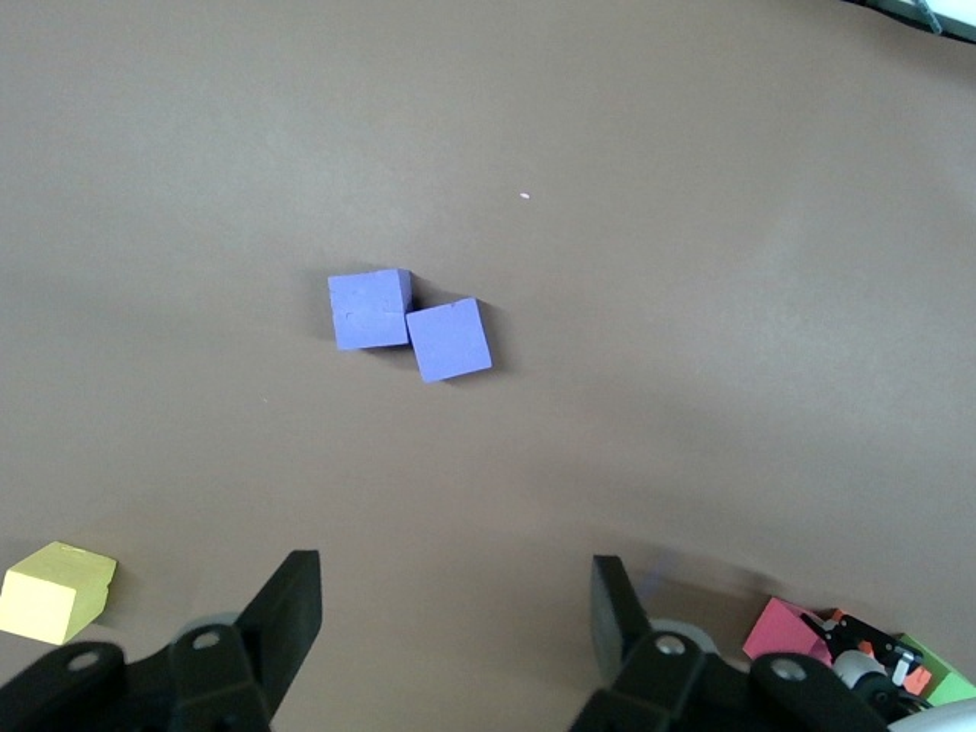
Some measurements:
<question>Which way could the light blue block at x=449, y=339 slide in the image and risk hitting the green block at x=950, y=687, left or right?</question>
<answer>right</answer>
<question>An arrow drawn on the photo from the light blue block at x=449, y=339 to the green block at x=950, y=687 points which way horizontally, right or left?</question>
<answer>right</answer>
